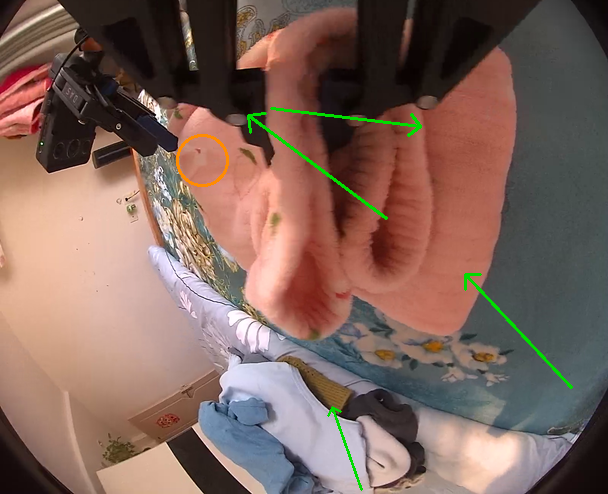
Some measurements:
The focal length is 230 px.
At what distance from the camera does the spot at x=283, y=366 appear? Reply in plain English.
Looks like 31.7 centimetres.
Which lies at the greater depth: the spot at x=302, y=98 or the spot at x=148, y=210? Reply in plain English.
The more distant is the spot at x=148, y=210.
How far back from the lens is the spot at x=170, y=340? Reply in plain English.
Depth: 203.1 centimetres.
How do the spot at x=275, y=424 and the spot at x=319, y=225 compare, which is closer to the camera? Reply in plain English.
The spot at x=319, y=225, I think.
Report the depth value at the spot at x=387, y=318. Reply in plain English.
It's 23.7 centimetres away.
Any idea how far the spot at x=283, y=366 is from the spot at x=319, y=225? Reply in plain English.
I'd say 31.2 centimetres.
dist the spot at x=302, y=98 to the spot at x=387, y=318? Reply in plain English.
Looks like 24.2 centimetres.
